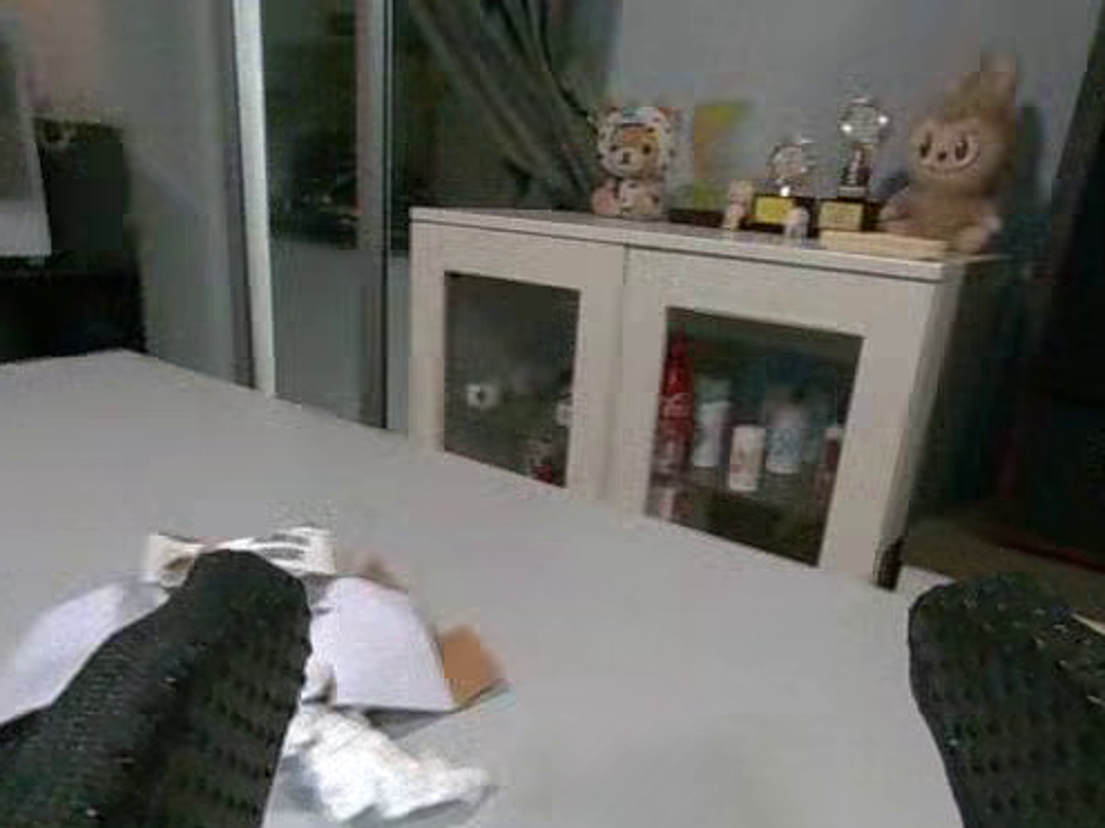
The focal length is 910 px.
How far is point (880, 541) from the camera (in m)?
1.019
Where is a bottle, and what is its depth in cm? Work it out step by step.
Pixel: (677, 396)
Edges: (669, 475), (685, 344)
Size in the image = √((685 - 669)² + (475 - 344)²) = 132 px
Real size ≈ 16.9 cm
Depth = focal length · real size / size in the image = 910 · 16.9 / 132 = 116.5 cm
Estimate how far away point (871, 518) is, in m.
1.013
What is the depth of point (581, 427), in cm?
120.4
